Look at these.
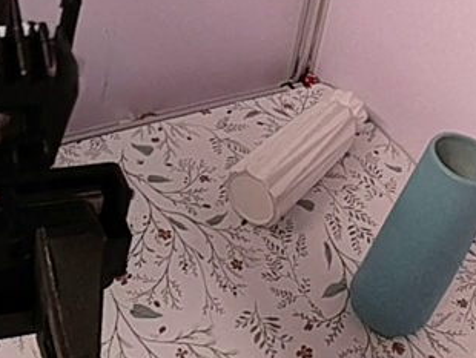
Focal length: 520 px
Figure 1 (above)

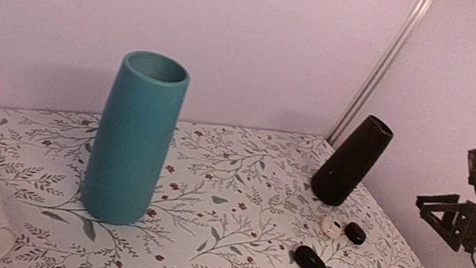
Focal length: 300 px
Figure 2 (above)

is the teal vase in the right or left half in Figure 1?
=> right
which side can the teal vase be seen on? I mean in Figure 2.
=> left
